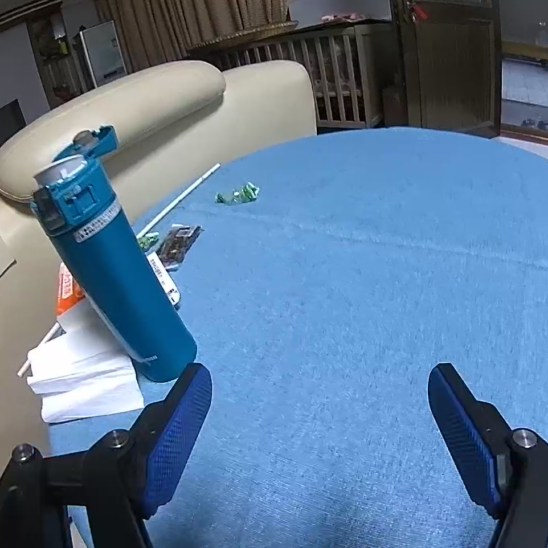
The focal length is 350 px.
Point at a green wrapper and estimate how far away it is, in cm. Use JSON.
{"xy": [237, 193], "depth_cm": 56.2}
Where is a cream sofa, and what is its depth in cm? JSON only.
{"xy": [159, 102], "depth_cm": 54.5}
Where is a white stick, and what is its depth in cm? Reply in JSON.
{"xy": [174, 204], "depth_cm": 59.4}
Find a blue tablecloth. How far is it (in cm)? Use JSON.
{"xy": [375, 285], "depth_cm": 36.5}
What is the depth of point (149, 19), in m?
2.755
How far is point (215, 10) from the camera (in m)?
2.459
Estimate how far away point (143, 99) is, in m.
0.521
